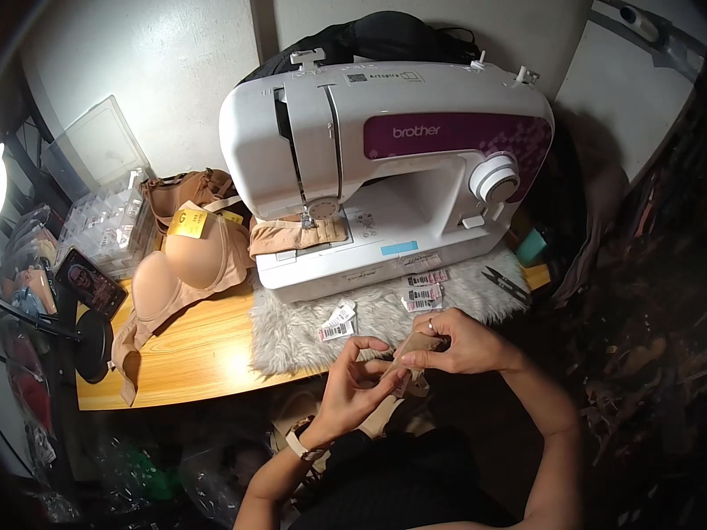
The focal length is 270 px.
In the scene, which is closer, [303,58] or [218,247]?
[303,58]

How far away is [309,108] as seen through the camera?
16.9 cm

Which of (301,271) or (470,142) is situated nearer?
(470,142)

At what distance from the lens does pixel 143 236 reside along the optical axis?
0.387m

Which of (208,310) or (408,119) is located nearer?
(408,119)

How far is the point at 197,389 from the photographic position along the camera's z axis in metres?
0.331

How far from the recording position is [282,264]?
33.1 centimetres

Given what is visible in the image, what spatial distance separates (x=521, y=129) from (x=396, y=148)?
0.457 feet

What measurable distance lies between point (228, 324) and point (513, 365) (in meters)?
0.392

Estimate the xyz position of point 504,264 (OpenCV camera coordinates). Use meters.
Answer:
(0.260, 0.000, 0.417)

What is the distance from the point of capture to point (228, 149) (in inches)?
6.69

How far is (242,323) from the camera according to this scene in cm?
38.9

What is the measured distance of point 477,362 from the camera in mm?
233

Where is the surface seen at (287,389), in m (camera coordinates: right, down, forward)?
(-0.147, 0.271, 0.540)

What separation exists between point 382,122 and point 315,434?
12.47 inches

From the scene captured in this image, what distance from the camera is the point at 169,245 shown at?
31.6 centimetres

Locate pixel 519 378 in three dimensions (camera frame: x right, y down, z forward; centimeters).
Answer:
(18.2, 12.6, 24.0)

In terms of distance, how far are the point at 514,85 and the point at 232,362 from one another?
1.663ft

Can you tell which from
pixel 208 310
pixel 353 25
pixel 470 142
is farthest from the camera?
pixel 208 310

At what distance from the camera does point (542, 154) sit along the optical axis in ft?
0.793

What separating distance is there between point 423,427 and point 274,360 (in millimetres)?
365

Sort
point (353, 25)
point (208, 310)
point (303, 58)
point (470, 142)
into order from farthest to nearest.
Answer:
point (208, 310), point (353, 25), point (470, 142), point (303, 58)

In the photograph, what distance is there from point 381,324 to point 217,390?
26.6cm
